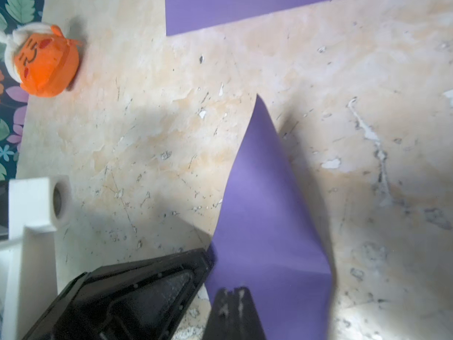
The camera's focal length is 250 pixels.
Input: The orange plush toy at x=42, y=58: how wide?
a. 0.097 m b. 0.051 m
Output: a
